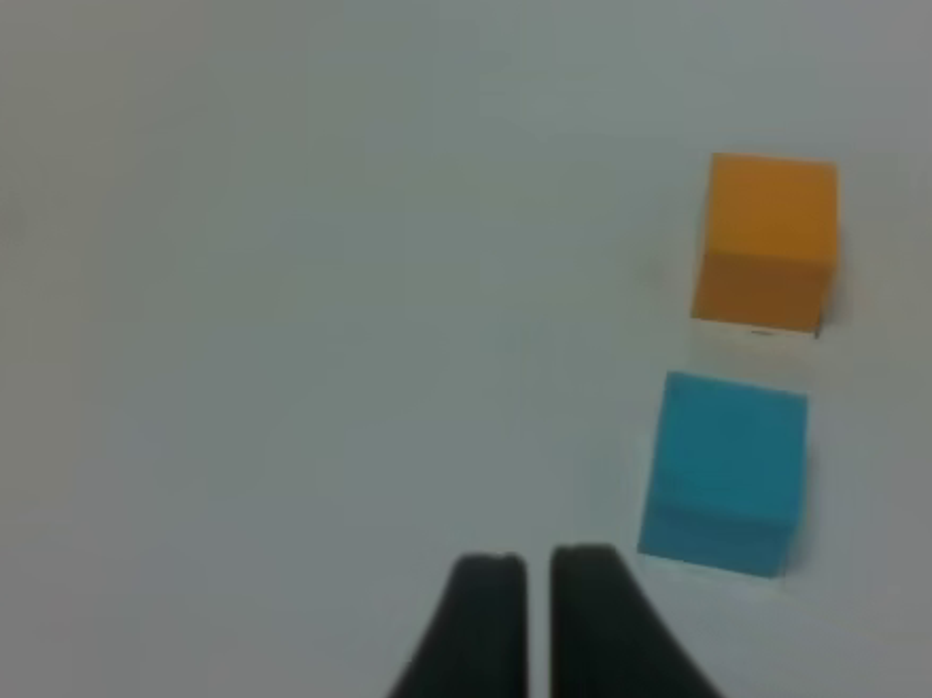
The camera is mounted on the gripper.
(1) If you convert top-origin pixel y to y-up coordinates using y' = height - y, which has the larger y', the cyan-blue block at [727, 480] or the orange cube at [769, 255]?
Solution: The orange cube
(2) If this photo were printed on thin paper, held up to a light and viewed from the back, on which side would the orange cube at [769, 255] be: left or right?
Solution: Left
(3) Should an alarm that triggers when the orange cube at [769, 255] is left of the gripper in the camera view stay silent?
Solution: Yes
